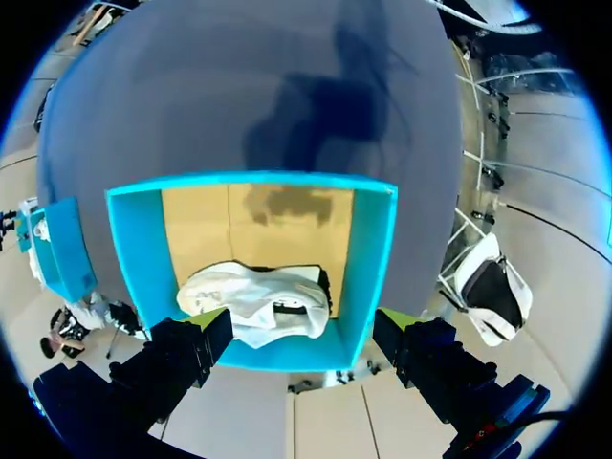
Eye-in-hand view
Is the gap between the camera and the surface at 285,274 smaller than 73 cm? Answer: yes
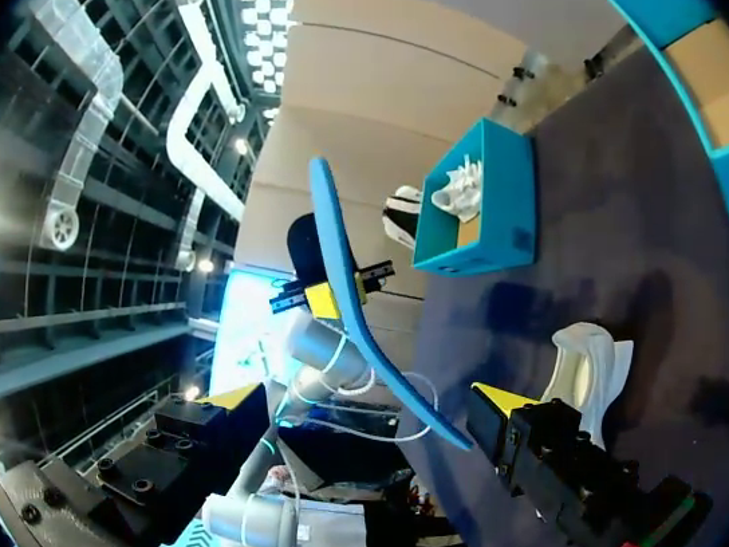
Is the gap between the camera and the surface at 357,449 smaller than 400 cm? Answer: yes
